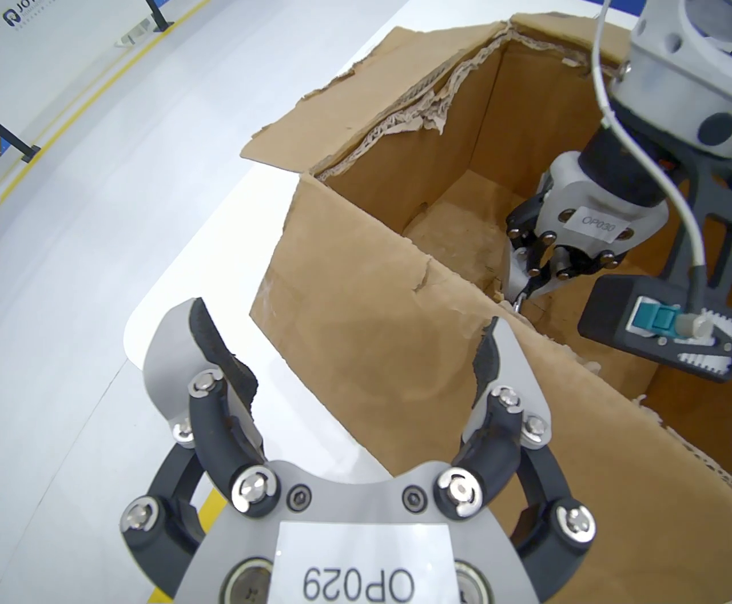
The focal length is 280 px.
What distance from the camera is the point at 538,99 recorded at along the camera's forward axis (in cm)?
26.1

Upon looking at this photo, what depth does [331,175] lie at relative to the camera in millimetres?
190

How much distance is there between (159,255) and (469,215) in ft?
4.312

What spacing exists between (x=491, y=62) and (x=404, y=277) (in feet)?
0.881

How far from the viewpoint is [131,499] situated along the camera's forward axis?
2.783ft

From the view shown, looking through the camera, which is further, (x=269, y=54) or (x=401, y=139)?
(x=269, y=54)

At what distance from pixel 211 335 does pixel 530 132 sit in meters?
0.370

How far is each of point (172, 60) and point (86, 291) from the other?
1.819 meters

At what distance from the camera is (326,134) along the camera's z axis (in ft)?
0.632

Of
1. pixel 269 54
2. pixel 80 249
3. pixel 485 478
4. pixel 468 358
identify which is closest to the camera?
pixel 485 478

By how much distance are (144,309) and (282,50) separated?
2087 mm

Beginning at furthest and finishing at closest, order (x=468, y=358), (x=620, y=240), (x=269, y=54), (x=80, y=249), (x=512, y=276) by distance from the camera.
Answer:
(x=269, y=54)
(x=80, y=249)
(x=512, y=276)
(x=620, y=240)
(x=468, y=358)

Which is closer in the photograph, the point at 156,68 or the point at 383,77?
the point at 383,77

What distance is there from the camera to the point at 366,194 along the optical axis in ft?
0.761

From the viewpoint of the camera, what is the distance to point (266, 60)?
1.616m

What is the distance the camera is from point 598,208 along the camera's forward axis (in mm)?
166

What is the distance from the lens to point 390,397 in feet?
0.498

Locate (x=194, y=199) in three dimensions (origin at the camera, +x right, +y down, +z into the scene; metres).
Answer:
(-0.760, -0.515, 1.272)

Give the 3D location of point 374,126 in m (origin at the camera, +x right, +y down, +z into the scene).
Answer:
(0.015, -0.132, 0.196)

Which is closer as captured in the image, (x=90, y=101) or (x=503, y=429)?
(x=503, y=429)

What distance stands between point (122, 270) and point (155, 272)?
0.627 feet

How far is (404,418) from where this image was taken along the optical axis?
150 mm

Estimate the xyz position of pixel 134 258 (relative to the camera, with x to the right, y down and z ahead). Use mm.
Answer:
(-990, -220, 1191)
